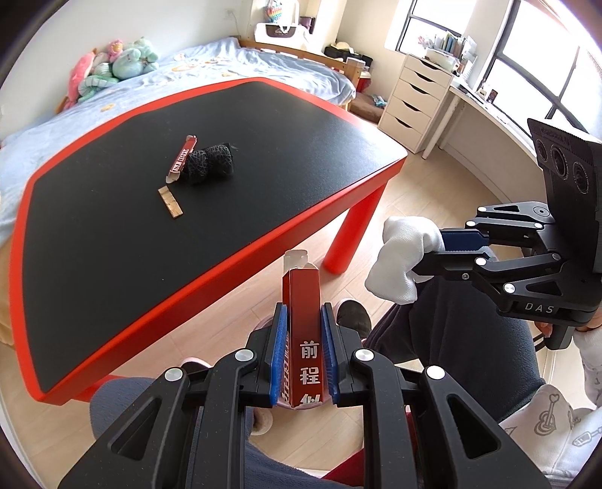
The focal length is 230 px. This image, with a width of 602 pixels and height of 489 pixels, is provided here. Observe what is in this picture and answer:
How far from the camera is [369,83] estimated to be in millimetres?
1744

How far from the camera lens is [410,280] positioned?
0.13 m

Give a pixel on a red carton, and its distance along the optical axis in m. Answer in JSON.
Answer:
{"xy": [304, 331], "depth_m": 0.116}

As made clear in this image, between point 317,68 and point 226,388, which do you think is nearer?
point 226,388

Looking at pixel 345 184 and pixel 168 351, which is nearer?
pixel 345 184

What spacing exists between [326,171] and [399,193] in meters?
0.95

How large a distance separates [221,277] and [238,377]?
15.1cm

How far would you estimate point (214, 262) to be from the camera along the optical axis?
20.5cm

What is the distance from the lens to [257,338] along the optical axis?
0.09m

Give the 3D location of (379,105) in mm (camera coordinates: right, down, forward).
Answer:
(666, -1325, 1657)

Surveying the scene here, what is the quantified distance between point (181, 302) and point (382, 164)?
13.76 inches

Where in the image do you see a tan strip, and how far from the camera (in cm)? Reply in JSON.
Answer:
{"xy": [170, 202], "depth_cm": 23.0}

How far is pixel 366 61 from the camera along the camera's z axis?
5.048ft

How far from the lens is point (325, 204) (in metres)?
0.27

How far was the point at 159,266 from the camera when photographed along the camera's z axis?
7.54 inches

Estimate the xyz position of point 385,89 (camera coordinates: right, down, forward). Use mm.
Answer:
(776, -1575, 1693)

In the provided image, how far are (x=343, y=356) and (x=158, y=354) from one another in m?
0.67

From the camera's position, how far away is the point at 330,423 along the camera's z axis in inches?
20.34

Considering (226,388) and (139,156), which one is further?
(139,156)

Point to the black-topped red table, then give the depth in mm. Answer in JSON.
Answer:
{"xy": [211, 263], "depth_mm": 205}
